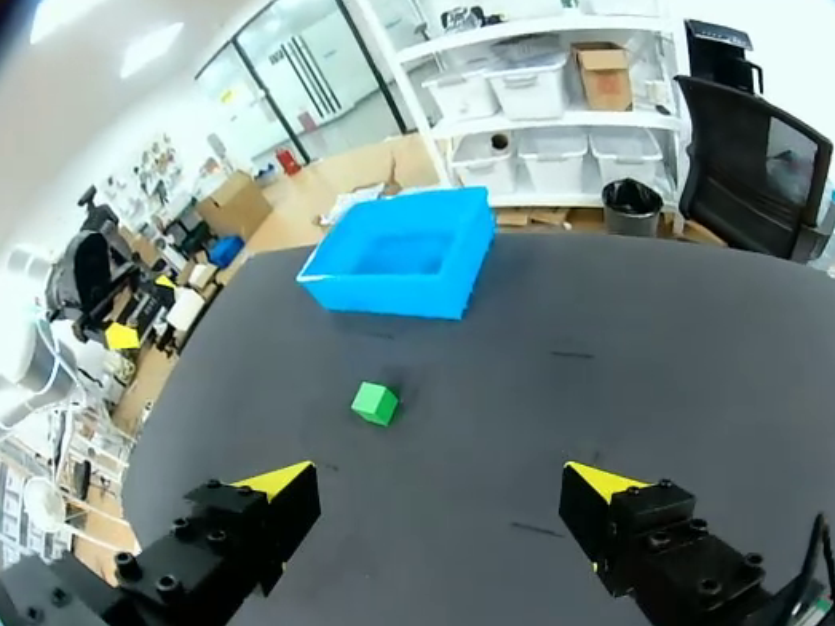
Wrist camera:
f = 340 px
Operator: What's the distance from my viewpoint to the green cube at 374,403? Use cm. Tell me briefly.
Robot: The green cube at 374,403 lies at roughly 30.7cm from the camera.
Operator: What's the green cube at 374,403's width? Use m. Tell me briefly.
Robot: Width-wise, the green cube at 374,403 comes in at 0.042m.
